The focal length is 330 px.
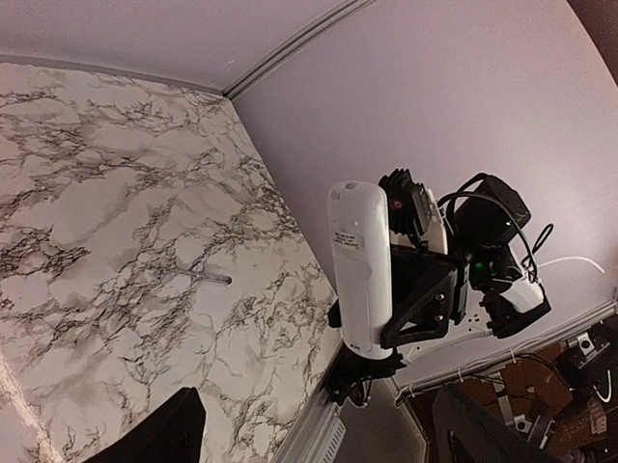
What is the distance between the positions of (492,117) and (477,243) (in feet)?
1.731

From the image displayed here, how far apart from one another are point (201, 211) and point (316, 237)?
38.6 cm

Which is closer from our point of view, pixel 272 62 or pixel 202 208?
pixel 202 208

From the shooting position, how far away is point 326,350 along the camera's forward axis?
68.5 centimetres

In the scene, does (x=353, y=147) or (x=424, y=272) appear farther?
(x=353, y=147)

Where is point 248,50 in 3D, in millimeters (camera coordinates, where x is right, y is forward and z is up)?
(-167, 717, 472)

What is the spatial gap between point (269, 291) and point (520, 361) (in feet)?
2.318

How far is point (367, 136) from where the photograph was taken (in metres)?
0.775

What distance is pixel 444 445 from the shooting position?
0.264ft

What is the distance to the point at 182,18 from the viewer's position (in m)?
0.489

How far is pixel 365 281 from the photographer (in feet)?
0.715

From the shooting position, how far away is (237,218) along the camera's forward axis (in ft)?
2.066

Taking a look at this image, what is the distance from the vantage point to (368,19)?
70.6 cm

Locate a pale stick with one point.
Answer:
(208,278)

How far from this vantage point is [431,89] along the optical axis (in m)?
0.697

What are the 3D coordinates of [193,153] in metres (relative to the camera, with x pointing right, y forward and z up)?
(-0.239, 0.598, 0.166)

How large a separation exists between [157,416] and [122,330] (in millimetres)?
323

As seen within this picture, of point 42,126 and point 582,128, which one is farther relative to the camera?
point 582,128
